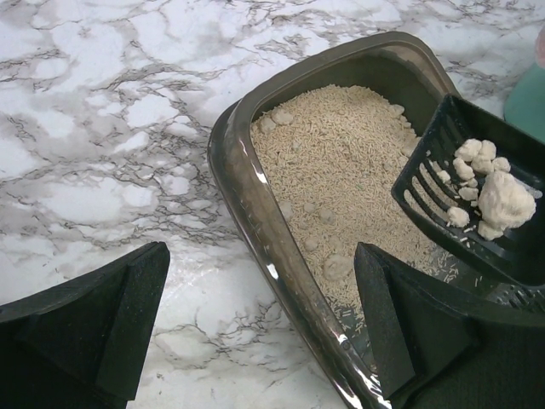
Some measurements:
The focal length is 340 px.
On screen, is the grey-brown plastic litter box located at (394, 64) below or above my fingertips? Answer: above
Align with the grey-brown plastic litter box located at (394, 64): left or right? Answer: right
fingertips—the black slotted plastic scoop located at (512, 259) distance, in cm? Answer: about 17.1 cm
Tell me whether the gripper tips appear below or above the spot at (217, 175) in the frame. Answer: below
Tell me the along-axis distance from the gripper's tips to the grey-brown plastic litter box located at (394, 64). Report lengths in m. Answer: about 0.259 m
